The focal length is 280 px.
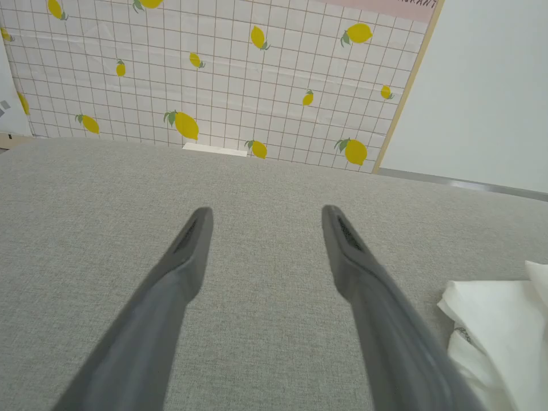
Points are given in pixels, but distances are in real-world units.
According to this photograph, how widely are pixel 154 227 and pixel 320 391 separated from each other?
21.8 centimetres

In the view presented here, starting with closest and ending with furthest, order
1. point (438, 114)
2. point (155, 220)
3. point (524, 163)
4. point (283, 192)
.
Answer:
point (155, 220) → point (283, 192) → point (438, 114) → point (524, 163)

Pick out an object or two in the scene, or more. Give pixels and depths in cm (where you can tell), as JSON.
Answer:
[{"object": "garment", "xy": [538, 331]}, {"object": "lemon-patterned panel", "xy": [213, 74], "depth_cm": 85.7}]

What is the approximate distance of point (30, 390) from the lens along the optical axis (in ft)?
0.55

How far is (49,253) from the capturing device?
9.82 inches

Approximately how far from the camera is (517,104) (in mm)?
1070

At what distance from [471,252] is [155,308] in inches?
15.11

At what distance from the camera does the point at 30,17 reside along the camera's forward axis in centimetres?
74.4

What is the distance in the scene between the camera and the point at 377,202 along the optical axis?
0.41m

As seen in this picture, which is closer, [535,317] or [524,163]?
[535,317]

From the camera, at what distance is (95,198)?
0.32 m

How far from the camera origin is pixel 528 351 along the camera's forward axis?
0.23 meters

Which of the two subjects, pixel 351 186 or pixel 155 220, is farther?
pixel 351 186

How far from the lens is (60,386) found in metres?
0.17

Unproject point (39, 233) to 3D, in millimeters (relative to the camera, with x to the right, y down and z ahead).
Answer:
(-238, 28, 267)

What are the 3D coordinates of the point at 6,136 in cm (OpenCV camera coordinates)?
(-101.6, -26.1, 96.8)

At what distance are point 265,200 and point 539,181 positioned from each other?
4.906ft

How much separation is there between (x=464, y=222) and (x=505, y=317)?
0.576ft
